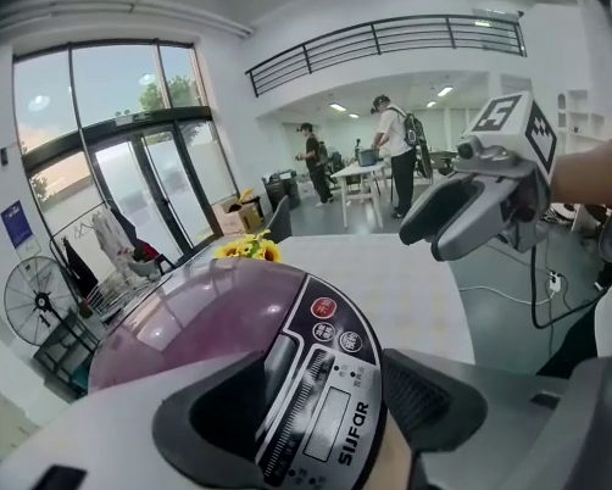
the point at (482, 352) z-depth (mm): 699
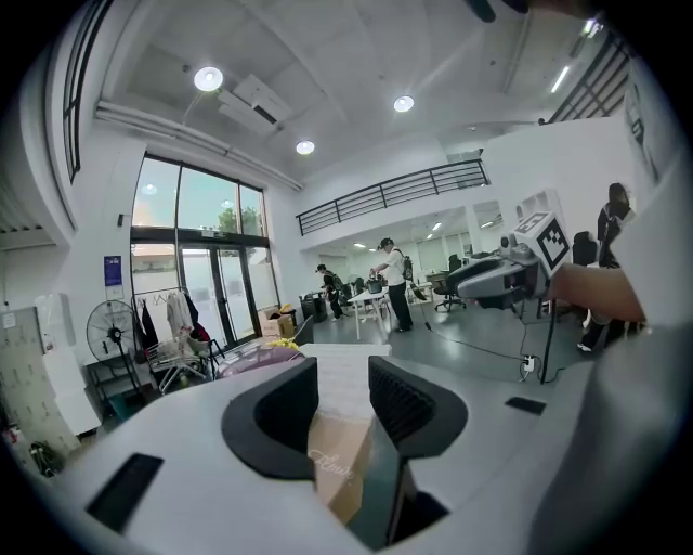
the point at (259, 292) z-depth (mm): 4267
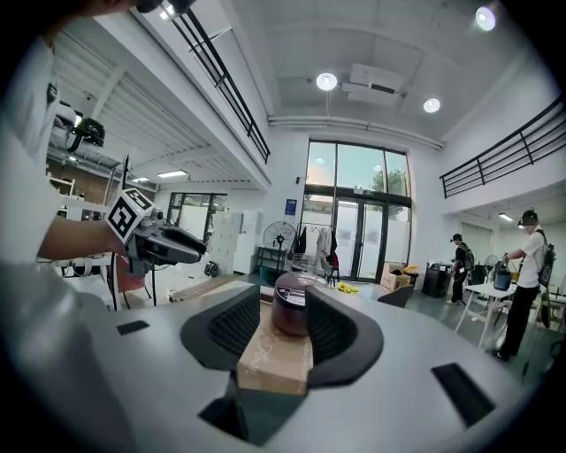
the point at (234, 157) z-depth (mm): 2195
